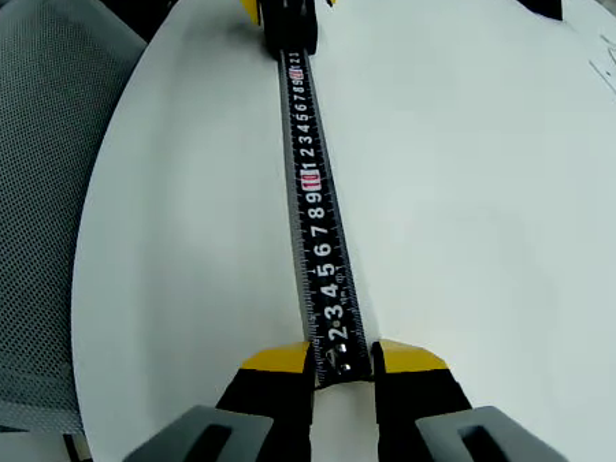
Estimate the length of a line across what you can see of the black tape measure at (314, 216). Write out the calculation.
True size ≈ 2.4 cm
Endpoints: (292, 221), (338, 212)
Size in the image = √((338 − 292)² + (221 − 212)²) = 47 px
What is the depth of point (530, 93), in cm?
20.5
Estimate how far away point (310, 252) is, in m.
0.140
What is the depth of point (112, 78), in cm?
25.2
